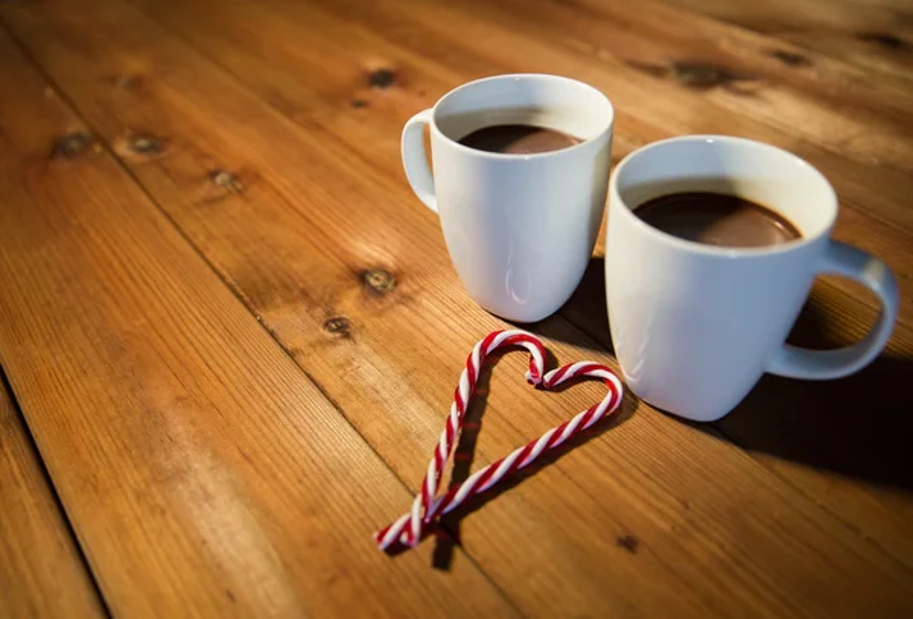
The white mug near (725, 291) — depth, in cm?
42.1 cm

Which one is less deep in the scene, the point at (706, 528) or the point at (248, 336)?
The point at (706, 528)

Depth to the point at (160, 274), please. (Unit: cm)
58.4 cm

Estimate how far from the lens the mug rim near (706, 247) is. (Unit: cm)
41.6 cm

